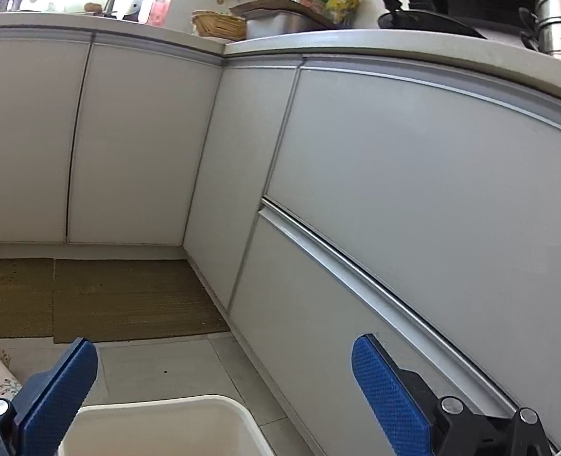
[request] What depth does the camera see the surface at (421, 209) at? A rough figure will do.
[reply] roughly 40 centimeters
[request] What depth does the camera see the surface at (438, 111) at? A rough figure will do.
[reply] roughly 38 centimeters
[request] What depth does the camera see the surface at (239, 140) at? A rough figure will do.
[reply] roughly 80 centimeters
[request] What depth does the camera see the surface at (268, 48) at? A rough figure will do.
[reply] roughly 67 centimeters
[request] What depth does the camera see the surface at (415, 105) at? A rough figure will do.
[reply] roughly 41 centimeters
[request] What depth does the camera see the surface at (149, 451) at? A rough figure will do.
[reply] roughly 31 centimeters
